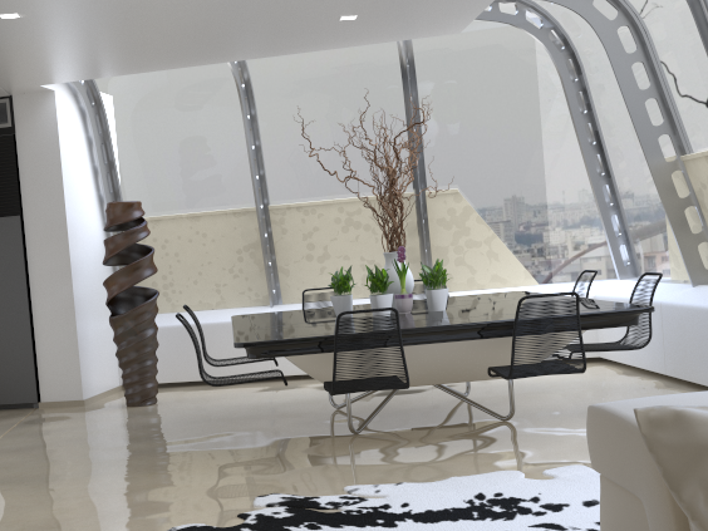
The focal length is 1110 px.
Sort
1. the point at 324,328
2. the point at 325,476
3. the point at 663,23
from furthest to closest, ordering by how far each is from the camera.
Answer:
the point at 663,23 → the point at 324,328 → the point at 325,476

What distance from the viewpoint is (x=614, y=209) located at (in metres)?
10.7

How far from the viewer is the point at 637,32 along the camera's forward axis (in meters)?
8.81

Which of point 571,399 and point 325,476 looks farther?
point 571,399

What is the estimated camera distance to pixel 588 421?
272cm

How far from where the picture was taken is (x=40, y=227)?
33.0ft

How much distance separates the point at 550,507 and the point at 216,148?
6632 mm

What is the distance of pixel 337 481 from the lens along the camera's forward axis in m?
6.02

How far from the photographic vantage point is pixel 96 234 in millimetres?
10735

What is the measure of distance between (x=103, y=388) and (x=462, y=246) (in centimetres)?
374

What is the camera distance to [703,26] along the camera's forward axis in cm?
726

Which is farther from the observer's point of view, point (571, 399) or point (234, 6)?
point (571, 399)

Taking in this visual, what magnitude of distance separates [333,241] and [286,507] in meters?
5.77

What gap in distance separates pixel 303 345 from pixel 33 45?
3.24 meters

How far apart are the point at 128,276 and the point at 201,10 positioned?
301cm

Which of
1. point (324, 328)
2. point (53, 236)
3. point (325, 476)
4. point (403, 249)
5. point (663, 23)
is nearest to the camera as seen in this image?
point (325, 476)

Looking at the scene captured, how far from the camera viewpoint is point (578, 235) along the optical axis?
1084 cm

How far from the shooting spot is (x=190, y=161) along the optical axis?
36.1ft

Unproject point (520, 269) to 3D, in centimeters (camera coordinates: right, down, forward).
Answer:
(160, 4, 1093)

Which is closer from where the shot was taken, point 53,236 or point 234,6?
point 234,6

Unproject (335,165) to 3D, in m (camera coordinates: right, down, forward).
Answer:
(-0.18, -0.97, 10.85)

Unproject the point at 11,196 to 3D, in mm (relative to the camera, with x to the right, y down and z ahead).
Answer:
(-3158, -641, 10092)

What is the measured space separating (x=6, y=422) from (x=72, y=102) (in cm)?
310
